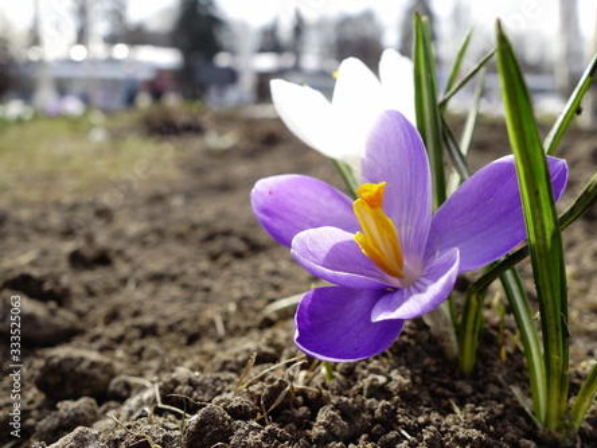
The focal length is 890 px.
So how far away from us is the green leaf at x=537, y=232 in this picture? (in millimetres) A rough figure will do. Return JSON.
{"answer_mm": 213}
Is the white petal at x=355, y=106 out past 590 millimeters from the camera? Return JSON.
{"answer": false}
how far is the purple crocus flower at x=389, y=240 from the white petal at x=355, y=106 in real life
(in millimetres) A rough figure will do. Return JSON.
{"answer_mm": 39}
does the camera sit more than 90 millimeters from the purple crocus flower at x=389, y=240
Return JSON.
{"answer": true}
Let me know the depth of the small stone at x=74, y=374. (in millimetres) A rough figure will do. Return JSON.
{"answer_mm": 302}
